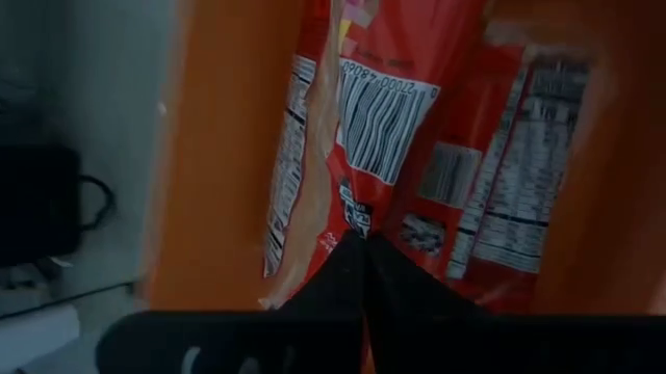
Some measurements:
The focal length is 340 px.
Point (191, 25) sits 135 mm from the camera.
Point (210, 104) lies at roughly 151 mm from the camera.
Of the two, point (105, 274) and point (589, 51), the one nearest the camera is point (589, 51).
